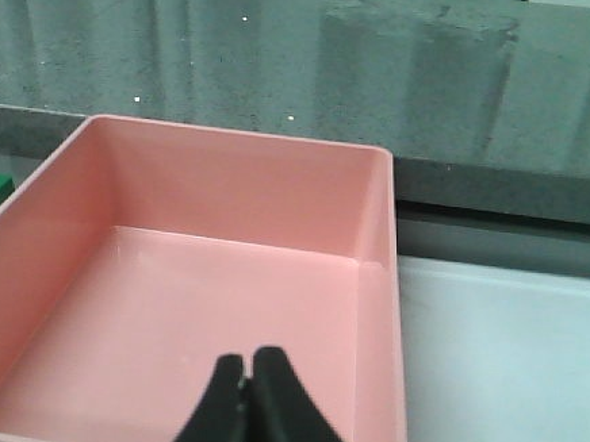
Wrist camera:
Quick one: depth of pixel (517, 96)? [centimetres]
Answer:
Estimated at 68.0 cm.
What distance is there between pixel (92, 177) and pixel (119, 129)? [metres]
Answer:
About 0.044 m apart.
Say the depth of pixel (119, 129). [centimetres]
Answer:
Around 52.2 cm.
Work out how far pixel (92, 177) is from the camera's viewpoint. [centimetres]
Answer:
Roughly 51.6 cm from the viewpoint.
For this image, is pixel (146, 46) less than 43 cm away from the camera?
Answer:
no
